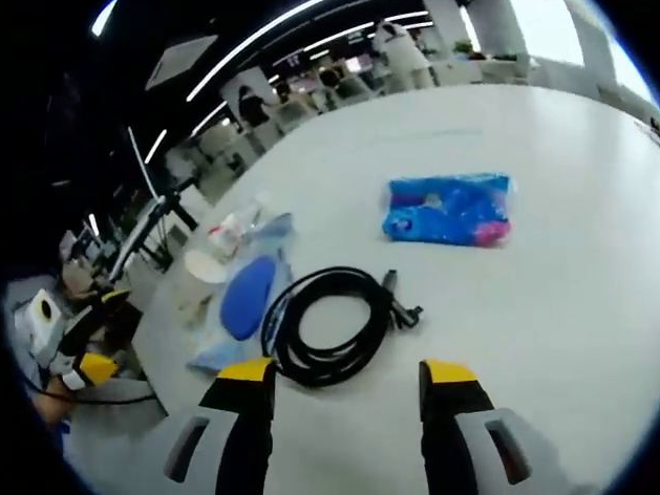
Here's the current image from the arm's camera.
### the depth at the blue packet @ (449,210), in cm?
~19.3 centimetres

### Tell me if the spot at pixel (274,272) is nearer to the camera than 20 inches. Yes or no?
yes

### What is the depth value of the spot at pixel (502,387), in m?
~0.086 metres

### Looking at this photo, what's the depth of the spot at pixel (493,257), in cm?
~14.9 centimetres

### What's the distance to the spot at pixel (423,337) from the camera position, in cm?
~13.7 centimetres

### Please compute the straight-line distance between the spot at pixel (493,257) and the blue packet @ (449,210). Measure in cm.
~6.5 centimetres

